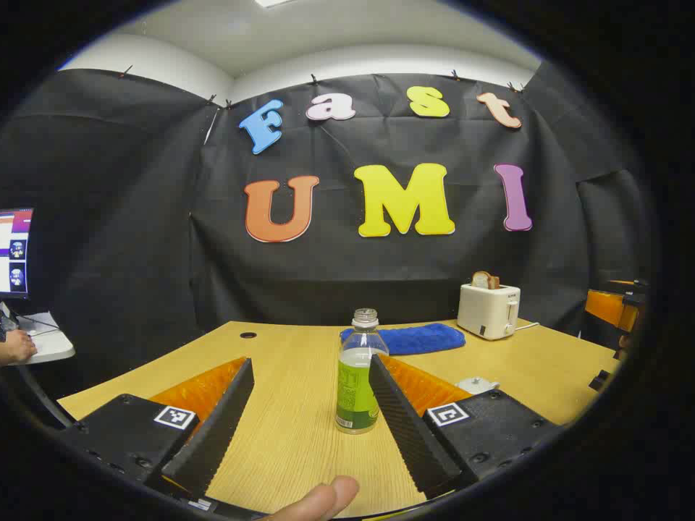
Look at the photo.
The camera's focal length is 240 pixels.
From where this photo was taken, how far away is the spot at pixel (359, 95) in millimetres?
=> 742 mm
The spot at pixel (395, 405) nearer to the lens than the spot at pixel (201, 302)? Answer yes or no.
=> Yes
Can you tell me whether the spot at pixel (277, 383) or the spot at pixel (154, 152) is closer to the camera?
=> The spot at pixel (277, 383)
